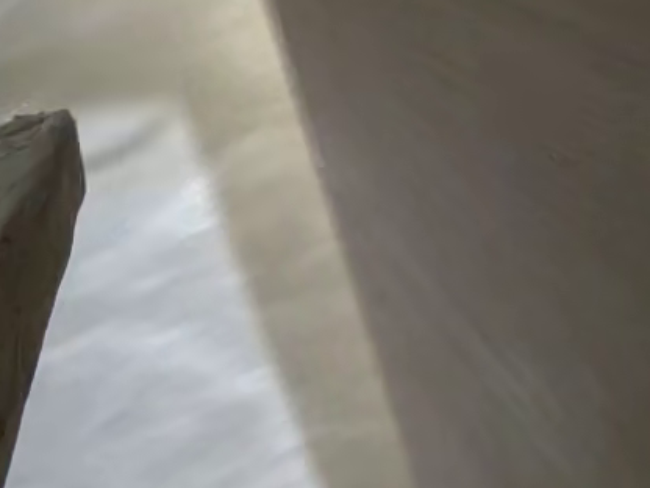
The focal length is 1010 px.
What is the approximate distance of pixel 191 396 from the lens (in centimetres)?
57.7

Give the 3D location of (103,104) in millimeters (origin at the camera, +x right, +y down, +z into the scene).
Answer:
(-110, -70, 501)

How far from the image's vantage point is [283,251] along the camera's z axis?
551mm

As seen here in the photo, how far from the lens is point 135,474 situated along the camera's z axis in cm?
59.2

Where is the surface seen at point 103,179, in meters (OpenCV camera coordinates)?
(-0.113, -0.033, 0.516)

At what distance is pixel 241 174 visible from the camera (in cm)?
52.9

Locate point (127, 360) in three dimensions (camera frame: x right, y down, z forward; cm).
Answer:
(-10.9, 6.4, 56.0)

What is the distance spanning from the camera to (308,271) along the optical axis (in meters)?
0.560

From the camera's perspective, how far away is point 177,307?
1.815ft

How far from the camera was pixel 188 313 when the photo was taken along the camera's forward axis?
1.822 feet

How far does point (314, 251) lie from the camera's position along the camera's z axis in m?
0.558

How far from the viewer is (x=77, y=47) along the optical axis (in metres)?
0.488
